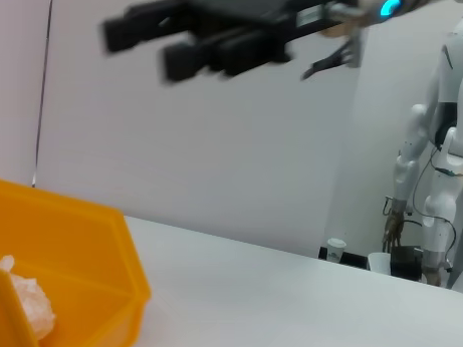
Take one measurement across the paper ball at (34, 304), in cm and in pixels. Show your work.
True size ~ 6.5 cm
Edge pixels: (6, 256), (50, 331)
Apparent size = sqrt((50 - 6)**2 + (331 - 256)**2) = 87 px
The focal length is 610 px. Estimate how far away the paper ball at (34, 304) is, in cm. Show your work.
Depth = focal length * true size / apparent size = 610 * 6.5 / 87 = 45.6 cm
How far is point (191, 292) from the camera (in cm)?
63.0
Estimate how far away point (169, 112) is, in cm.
79.8
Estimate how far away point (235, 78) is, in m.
0.778
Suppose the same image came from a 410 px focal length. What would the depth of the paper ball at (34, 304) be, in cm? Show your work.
Depth = focal length * true size / apparent size = 410 * 6.5 / 87 = 30.6 cm
